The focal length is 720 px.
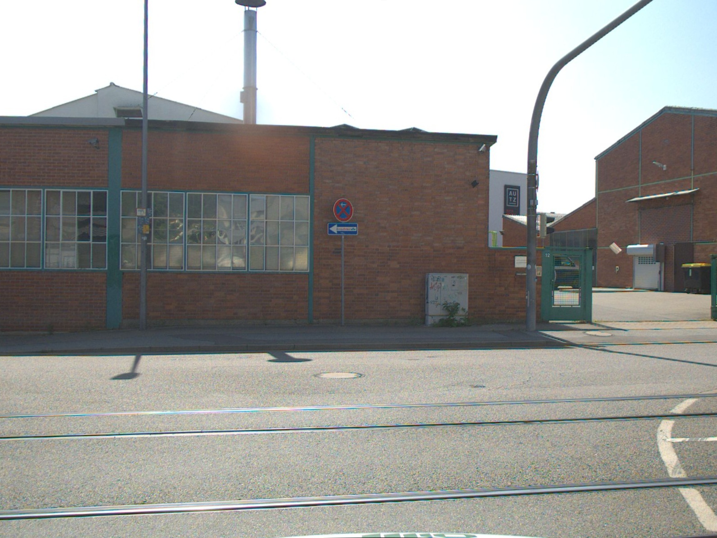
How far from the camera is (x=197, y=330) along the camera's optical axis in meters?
18.4

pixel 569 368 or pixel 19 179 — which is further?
pixel 19 179

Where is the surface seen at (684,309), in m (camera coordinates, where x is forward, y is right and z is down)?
(24.67, 11.25, 1.32)

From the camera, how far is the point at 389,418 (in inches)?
293

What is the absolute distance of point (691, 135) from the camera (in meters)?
34.2

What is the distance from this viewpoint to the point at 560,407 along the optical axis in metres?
8.03

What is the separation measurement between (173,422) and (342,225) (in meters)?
12.3

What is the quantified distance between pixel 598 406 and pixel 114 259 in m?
14.1

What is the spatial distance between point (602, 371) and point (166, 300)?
1172 cm

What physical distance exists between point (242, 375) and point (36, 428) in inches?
164

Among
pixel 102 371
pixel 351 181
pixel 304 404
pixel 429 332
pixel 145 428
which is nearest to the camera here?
pixel 145 428

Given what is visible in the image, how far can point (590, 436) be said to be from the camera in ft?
21.7

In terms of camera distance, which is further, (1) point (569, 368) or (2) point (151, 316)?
(2) point (151, 316)

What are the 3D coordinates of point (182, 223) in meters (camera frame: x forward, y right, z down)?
(19.05, -4.59, -1.14)

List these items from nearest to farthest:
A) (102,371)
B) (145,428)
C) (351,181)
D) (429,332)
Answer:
(145,428)
(102,371)
(429,332)
(351,181)

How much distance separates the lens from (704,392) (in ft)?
28.9

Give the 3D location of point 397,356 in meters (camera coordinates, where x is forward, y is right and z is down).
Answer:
(14.16, 0.76, 1.63)

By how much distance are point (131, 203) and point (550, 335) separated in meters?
11.1

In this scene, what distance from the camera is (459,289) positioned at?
778 inches

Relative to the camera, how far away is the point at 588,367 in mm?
11830

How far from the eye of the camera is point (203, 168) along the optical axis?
62.6ft

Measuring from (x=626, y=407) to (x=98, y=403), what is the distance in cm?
603

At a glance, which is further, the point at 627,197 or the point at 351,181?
the point at 627,197
